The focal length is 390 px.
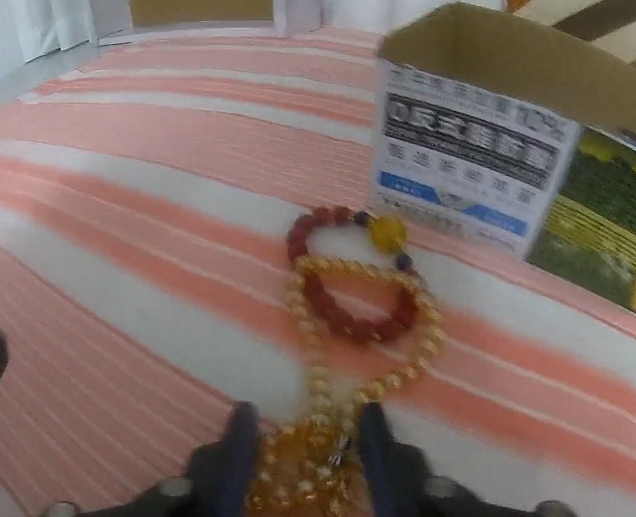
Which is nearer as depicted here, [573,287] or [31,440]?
[31,440]

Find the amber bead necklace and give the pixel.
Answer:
(313, 474)

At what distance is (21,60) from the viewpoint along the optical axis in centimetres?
71.3

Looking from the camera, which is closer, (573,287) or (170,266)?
(573,287)

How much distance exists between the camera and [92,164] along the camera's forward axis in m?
0.277

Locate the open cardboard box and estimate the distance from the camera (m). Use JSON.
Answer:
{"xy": [472, 169], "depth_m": 0.161}

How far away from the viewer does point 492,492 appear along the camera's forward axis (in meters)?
0.112

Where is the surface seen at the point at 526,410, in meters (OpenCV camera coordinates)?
(0.083, 0.057, 0.130)

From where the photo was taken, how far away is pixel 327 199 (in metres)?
0.214

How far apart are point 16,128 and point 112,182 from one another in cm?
30.7

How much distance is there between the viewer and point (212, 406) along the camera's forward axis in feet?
0.477

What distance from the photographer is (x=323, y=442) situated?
119 mm

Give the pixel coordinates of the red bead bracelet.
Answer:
(352, 290)

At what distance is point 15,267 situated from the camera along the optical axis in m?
0.213

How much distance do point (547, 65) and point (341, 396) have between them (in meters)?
0.303

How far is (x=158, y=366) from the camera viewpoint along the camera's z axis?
159 millimetres

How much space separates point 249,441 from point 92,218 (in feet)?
0.673

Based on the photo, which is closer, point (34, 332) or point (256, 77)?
point (34, 332)

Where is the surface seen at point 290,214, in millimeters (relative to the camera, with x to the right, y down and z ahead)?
(-14, -24, 210)

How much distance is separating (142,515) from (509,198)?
0.177 meters
